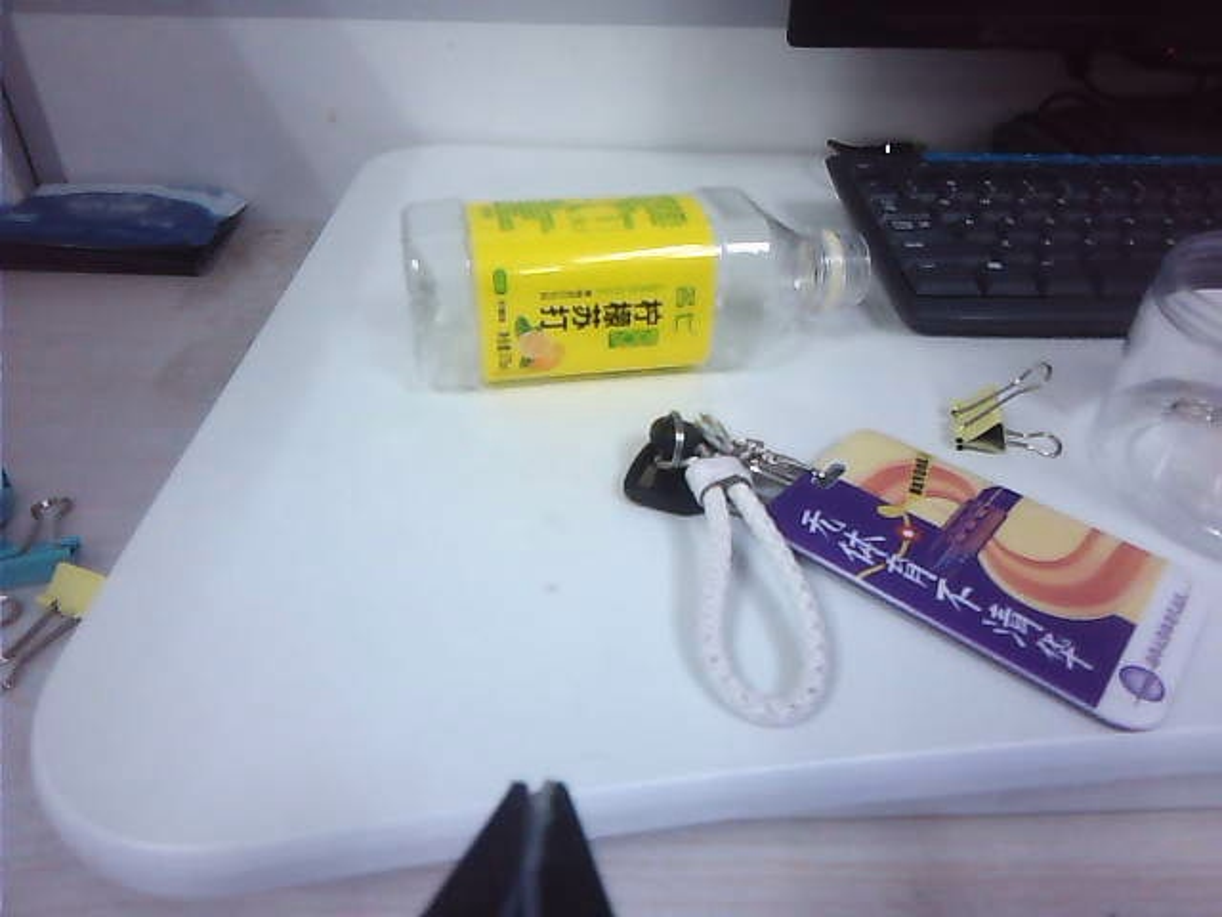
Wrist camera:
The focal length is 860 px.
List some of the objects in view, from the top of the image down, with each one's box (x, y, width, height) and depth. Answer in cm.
1. black keyboard: [827, 151, 395, 185], 38.1 cm
2. clear plastic bottle: [403, 187, 468, 203], 29.0 cm
3. clear plastic jar: [1092, 231, 130, 325], 27.7 cm
4. yellow binder clip: [949, 361, 113, 96], 30.3 cm
5. purple card keychain: [624, 415, 581, 315], 22.7 cm
6. blue binder clip: [0, 497, 80, 91], 30.8 cm
7. yellow binder clip: [0, 562, 105, 130], 30.1 cm

